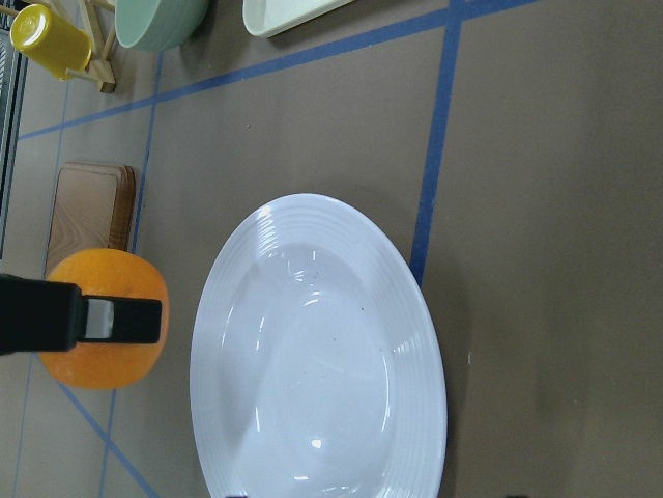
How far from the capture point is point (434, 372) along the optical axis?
0.677ft

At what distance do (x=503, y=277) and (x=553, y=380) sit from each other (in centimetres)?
4.9

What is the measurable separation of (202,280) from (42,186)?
25.98 inches

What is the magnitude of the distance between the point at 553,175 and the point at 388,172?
0.313ft

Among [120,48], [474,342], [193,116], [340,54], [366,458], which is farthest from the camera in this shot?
[120,48]

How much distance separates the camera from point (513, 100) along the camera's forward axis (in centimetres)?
22.8

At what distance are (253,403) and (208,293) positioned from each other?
85 millimetres

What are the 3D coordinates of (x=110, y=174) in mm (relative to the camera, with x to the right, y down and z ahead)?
(-276, -90, 595)

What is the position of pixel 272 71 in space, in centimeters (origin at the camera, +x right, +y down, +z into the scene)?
(-4.6, -13.9, 37.8)

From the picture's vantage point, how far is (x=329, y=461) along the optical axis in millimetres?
275

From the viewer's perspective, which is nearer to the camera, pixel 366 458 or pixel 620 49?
pixel 620 49

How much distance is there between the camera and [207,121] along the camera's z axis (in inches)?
17.68

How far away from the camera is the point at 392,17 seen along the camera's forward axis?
0.951 feet

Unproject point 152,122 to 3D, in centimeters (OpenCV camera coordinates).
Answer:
(-20.4, -14.2, 54.4)

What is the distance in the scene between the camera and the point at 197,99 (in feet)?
1.540

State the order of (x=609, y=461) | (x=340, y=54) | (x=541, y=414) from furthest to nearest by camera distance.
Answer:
(x=340, y=54), (x=541, y=414), (x=609, y=461)

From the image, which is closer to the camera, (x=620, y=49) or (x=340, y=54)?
(x=620, y=49)

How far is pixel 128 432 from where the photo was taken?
51.5cm

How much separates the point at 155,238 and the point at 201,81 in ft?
0.556

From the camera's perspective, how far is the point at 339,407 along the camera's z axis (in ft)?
0.909

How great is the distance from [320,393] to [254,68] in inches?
10.52

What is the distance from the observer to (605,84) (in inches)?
7.81

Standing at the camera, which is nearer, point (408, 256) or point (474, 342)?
point (474, 342)
